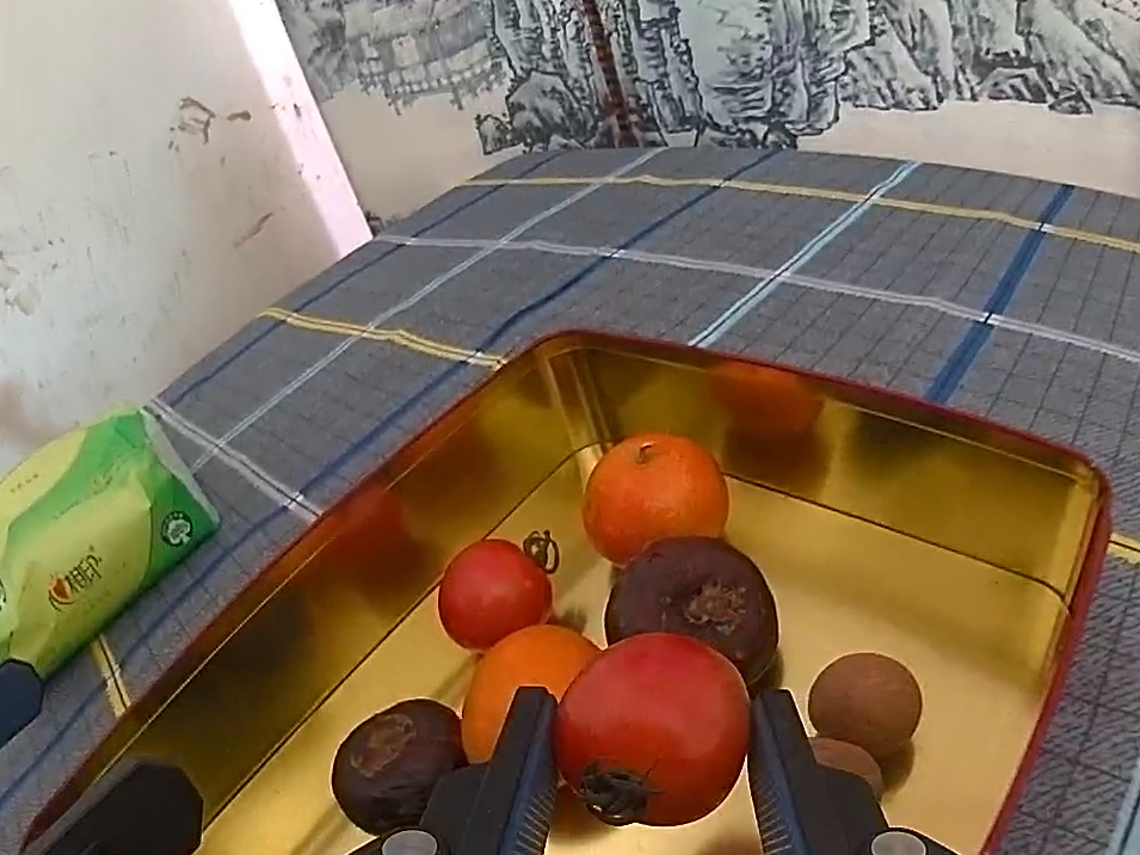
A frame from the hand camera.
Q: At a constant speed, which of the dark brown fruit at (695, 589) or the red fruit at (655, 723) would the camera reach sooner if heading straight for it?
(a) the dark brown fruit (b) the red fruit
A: b
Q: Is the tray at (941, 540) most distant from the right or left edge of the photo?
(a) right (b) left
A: b
